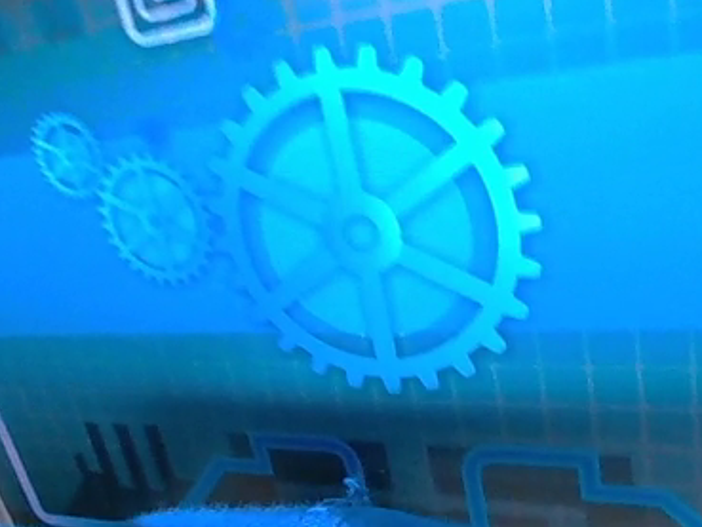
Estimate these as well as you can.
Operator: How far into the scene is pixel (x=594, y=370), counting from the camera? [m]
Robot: roughly 0.553 metres
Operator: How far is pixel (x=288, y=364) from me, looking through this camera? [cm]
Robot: roughly 68.1 centimetres
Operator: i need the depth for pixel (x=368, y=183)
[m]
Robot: roughly 0.580 metres
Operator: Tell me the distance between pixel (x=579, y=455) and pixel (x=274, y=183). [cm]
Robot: roughly 33.1 centimetres
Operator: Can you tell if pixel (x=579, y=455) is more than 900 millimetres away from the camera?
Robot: no
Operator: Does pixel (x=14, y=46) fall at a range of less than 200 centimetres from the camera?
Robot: yes
